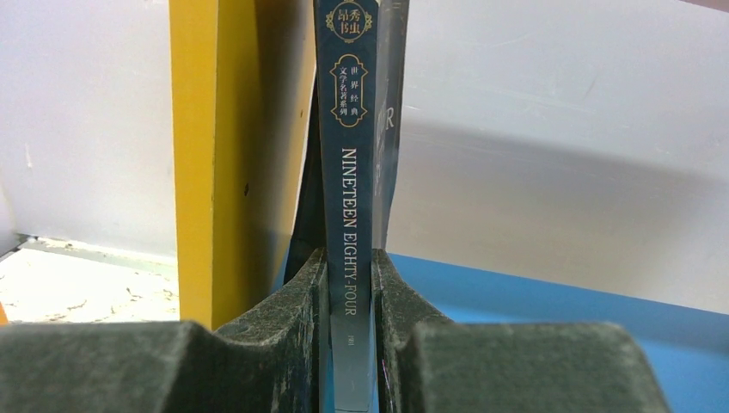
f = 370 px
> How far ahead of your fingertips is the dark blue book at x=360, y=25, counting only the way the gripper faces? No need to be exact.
Looks like 8 millimetres.
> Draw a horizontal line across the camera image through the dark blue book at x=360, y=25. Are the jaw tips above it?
No.
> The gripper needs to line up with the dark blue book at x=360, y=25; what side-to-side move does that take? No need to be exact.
I'd say 5 millimetres to the right.
